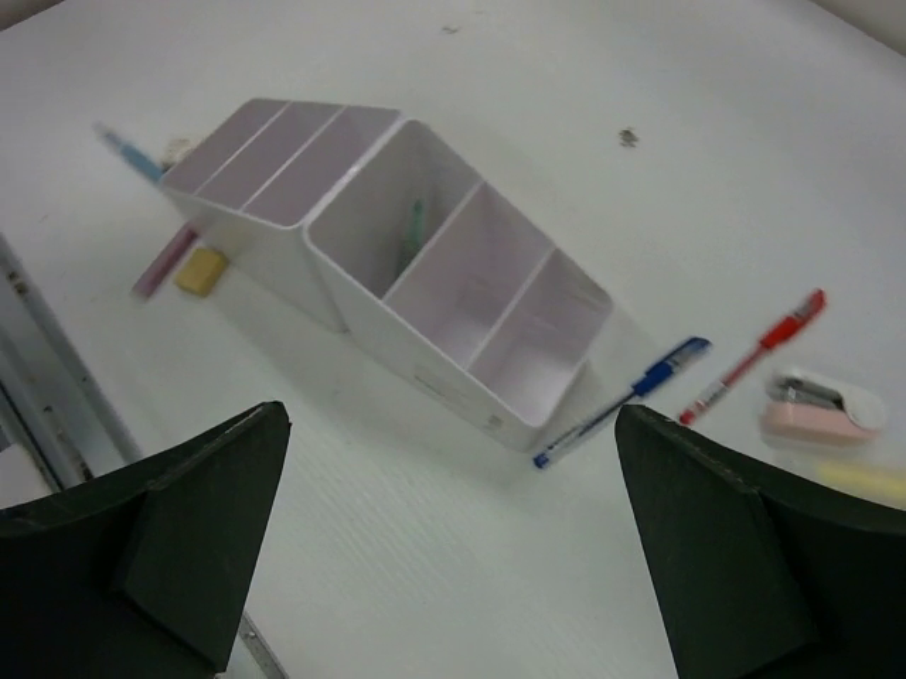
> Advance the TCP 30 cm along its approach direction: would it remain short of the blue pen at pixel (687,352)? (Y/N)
N
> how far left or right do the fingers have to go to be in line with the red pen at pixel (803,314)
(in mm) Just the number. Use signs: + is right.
249
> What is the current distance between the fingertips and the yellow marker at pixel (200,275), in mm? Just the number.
315
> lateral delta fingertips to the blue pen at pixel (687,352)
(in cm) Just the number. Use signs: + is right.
16.2
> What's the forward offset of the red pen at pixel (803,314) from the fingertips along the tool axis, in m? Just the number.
0.188
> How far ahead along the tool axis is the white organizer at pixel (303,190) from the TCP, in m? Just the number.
0.192
